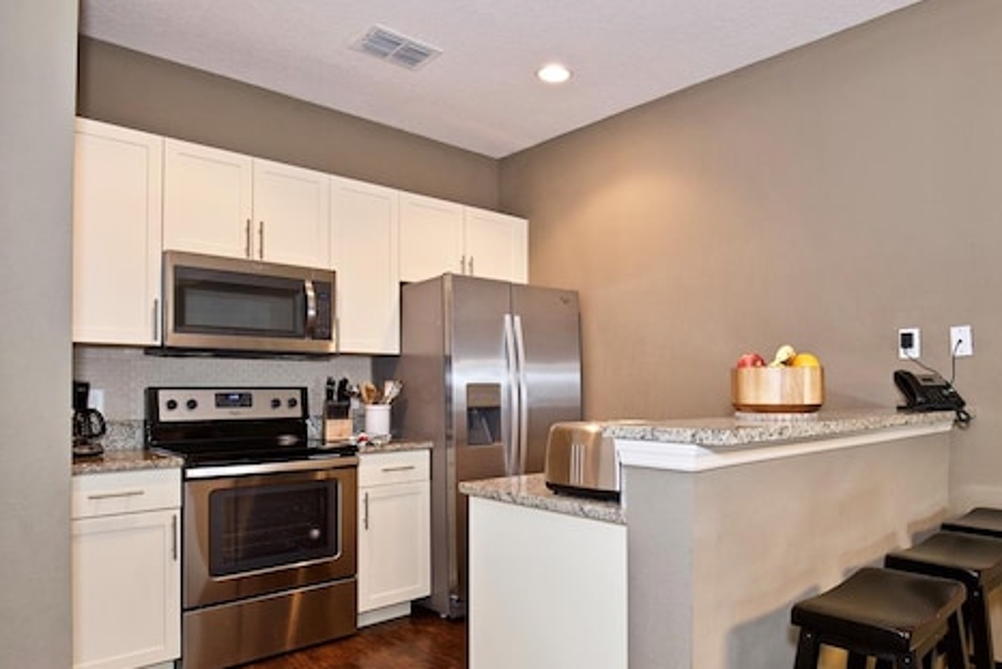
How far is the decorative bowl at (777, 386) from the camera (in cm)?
208.4
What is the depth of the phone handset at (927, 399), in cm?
267.2
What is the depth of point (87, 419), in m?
2.994
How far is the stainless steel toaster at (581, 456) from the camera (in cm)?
178.7
